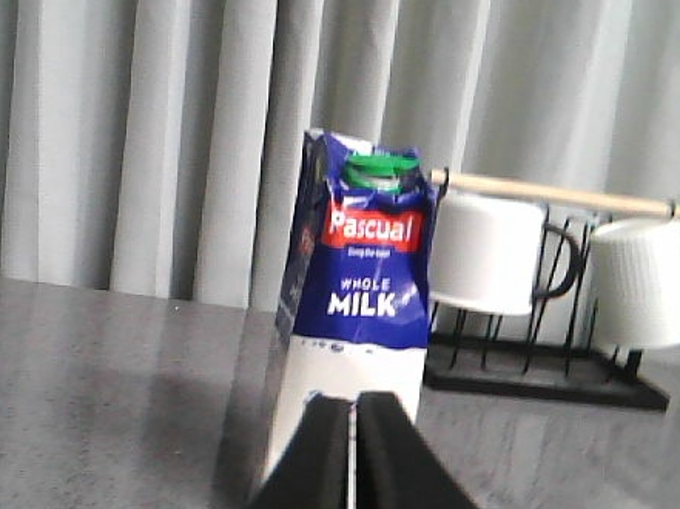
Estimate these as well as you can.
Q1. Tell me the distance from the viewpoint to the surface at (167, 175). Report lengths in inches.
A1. Somewhere near 29.9 inches.

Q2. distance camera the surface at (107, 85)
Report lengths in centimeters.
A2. It's about 75.9 centimeters away.

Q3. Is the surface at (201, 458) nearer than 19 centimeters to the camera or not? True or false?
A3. false

